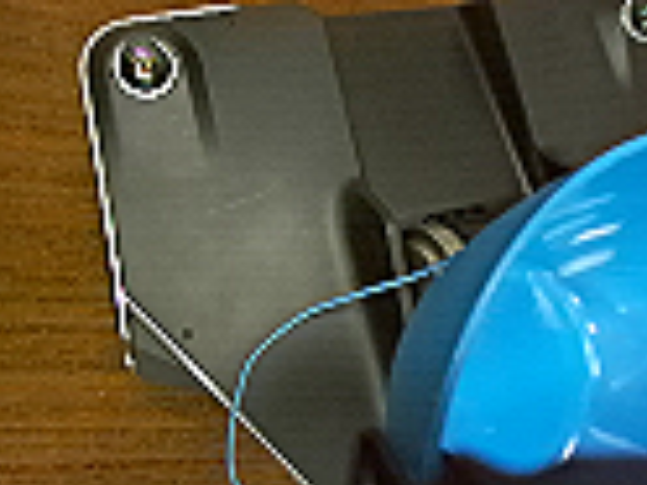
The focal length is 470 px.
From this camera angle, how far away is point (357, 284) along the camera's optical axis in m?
0.418

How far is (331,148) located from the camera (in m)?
0.438

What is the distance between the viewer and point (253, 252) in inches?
16.04

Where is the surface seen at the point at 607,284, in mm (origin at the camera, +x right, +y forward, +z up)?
(116, 198, -17)

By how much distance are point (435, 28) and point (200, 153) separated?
1.011 feet

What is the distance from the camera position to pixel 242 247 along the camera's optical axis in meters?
0.407

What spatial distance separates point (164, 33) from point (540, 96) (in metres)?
0.380

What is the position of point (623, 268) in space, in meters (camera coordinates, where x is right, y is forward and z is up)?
(0.120, 0.193, -0.010)

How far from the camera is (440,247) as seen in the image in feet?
1.218

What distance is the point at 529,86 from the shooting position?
503 millimetres

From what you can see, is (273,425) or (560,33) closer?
(273,425)

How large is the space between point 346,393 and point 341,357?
0.030 meters

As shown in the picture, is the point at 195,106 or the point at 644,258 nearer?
the point at 644,258

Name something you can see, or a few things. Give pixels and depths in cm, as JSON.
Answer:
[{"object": "blue bowl", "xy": [602, 315], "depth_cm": 20.2}]

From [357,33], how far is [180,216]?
0.279 meters

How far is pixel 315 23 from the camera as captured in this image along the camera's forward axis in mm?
457

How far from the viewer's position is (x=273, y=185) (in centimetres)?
42.2

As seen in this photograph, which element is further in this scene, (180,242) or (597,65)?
(597,65)
